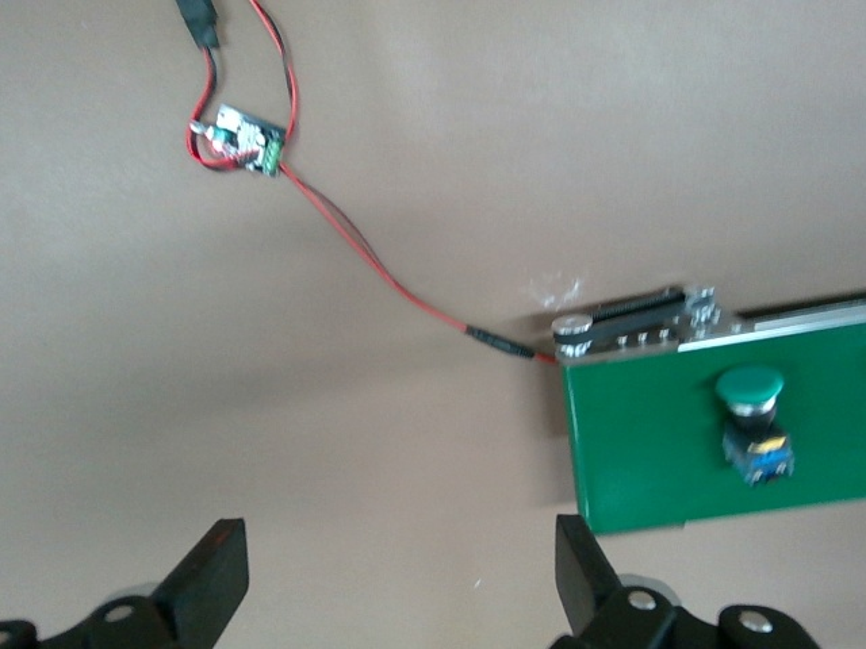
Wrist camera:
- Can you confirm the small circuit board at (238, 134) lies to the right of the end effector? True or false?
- False
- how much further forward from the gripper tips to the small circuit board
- 22.6 centimetres in the pointing direction.
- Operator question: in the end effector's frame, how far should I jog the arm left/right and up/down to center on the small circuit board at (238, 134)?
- You'd move 13.2 centimetres left and 18.4 centimetres up.
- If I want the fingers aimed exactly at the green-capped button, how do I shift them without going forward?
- Shift 22.4 centimetres right and 0.7 centimetres up.
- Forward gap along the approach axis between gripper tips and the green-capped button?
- 19.7 centimetres.
